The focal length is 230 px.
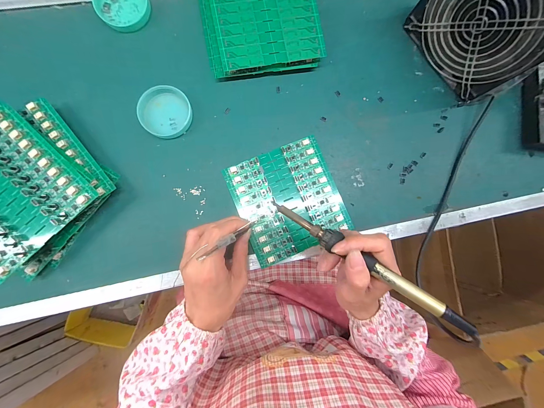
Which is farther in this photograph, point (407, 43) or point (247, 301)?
point (247, 301)

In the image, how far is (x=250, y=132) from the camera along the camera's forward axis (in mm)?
313

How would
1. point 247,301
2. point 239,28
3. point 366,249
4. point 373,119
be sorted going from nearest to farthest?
point 366,249 → point 239,28 → point 373,119 → point 247,301

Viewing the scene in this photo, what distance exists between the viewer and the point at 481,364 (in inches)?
30.22

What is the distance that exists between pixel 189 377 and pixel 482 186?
1.508ft

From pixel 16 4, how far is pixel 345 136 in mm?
463

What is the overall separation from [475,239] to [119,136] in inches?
46.47

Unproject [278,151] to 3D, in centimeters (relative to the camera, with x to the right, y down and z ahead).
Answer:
(0.8, -7.1, 31.4)

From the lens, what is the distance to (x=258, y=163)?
0.309 metres

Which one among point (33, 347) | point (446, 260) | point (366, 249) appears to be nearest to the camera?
point (366, 249)

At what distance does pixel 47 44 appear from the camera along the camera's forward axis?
0.972ft

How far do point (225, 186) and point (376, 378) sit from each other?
0.288m

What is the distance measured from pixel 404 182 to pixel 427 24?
0.211 metres

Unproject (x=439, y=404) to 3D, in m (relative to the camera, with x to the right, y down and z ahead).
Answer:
(0.198, 0.237, 0.273)

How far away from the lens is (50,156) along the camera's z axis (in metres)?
0.250

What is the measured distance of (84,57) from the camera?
30.0 centimetres

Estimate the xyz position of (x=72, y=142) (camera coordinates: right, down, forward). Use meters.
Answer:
(-0.237, -0.073, 0.273)

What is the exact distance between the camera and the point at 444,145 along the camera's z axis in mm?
334

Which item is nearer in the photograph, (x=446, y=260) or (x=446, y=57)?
(x=446, y=57)

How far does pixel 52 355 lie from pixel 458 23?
4.266 ft

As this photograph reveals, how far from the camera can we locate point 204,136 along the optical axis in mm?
308

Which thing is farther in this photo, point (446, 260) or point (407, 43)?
point (446, 260)

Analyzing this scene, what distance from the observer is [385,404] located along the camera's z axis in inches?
9.19
